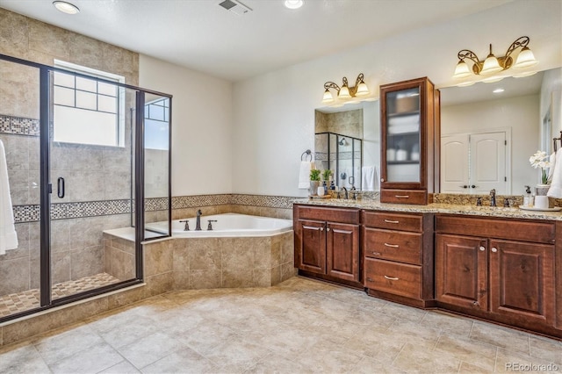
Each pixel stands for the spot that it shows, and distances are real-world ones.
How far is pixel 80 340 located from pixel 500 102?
13.0ft

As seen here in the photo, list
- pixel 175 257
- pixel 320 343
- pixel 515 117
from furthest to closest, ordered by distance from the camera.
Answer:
1. pixel 175 257
2. pixel 515 117
3. pixel 320 343

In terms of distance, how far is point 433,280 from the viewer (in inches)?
106

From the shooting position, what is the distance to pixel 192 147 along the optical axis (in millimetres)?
4328

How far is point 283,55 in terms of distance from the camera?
12.6 ft

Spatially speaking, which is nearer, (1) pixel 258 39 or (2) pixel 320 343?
(2) pixel 320 343

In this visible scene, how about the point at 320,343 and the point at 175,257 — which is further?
the point at 175,257

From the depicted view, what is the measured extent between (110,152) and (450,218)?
3502 mm

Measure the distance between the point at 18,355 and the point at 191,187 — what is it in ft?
8.40

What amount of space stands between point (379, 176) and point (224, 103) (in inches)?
105

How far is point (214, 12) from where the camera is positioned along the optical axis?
9.25 ft

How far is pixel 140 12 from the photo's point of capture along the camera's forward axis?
280 centimetres

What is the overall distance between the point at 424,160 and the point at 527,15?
145 cm

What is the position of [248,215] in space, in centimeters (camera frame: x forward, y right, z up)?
(454, -48, -42)

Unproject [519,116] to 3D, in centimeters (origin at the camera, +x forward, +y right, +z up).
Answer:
(273, 210, 62)

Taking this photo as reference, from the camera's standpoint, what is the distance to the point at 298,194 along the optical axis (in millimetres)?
4137

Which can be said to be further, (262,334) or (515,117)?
(515,117)

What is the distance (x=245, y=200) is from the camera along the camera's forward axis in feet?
15.4

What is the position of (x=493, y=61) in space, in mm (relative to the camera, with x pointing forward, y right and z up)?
(2740, 1877, 1115)

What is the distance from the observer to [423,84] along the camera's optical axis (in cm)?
298

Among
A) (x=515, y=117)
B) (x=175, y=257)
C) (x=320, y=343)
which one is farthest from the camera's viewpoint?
(x=175, y=257)

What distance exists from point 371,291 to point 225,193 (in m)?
2.62

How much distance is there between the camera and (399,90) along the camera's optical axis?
3.15 meters
